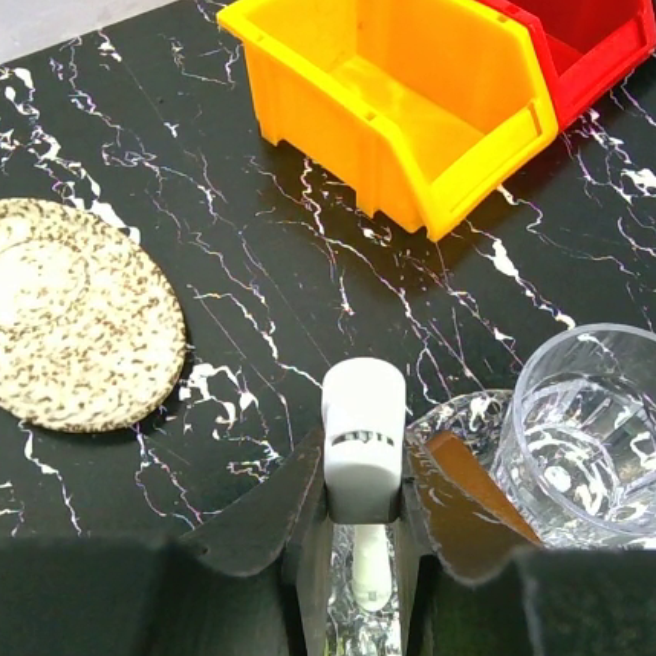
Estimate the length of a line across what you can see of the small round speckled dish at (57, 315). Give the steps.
Physical span ≈ 12.1 cm
Edges: (0, 406), (109, 225)
Span in pixels = √((109 − 0)² + (406 − 225)²) = 211 px
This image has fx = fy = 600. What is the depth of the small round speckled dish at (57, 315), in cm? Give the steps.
Depth = focal length × physical span ÷ span in pixels = 600 × 12.1 ÷ 211 = 34.4 cm
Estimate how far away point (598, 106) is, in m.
0.428
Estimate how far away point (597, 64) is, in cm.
38.5
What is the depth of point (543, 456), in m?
0.301
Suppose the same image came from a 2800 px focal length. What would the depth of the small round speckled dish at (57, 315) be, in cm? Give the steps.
Depth = focal length × physical span ÷ span in pixels = 2800 × 12.1 ÷ 211 = 160.6 cm
